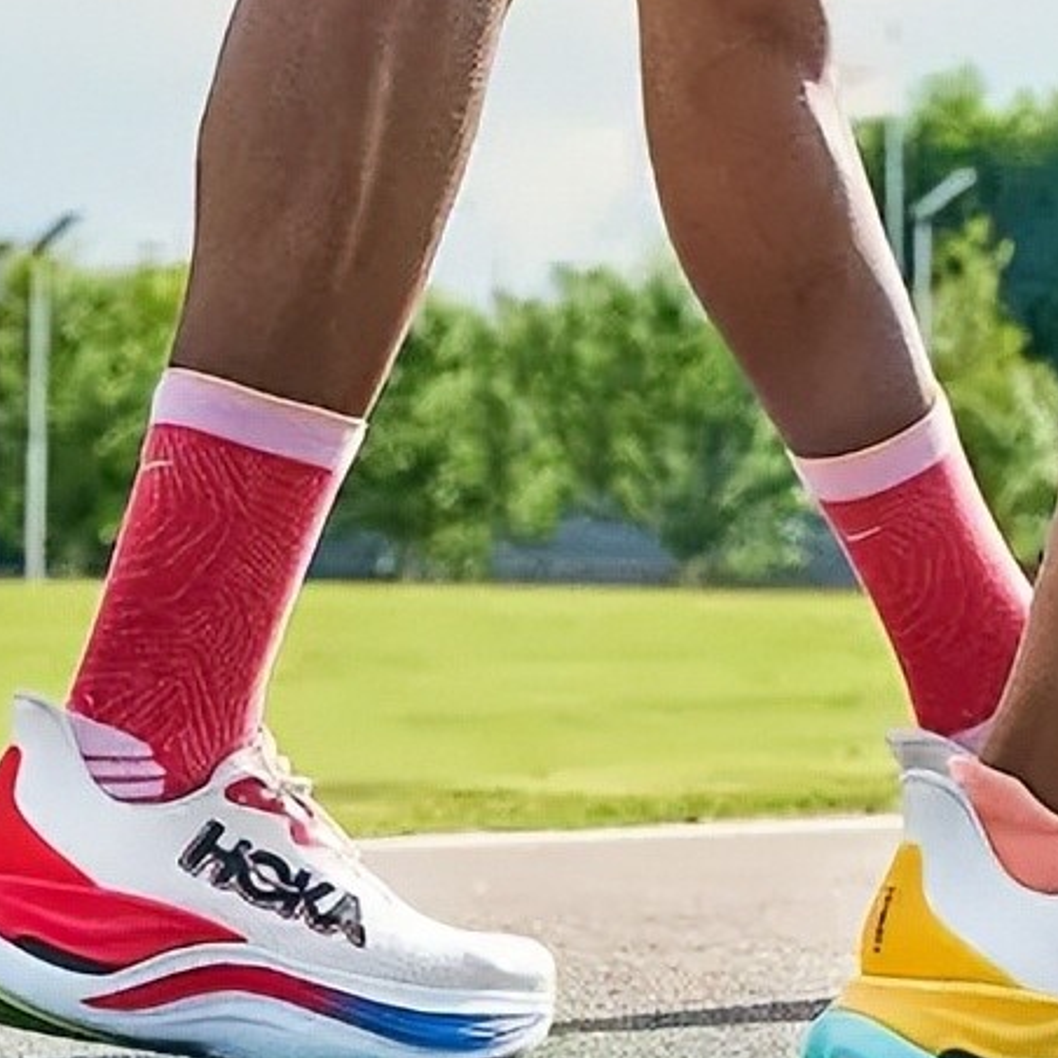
How far is the thick midsole seen at (221, 1002) from where the picture was taken in m? Number only.
2.30
Depth reading at the pink crew sock seen at (202, 579) in m? Number only.
2.32
Tell me the distance from the viewpoint to the white shoe upper seen at (260, 869). Measure in m. Number only.
2.32
Checking: how far is the white running shoe seen at (209, 925) from my camera right now in m? Number only.
2.30
Width across the pink crew sock seen at (202, 579), please. Measure in m. Number only.
0.09
What's the overall length of the white shoe upper seen at (260, 869) in m? Number only.
0.27
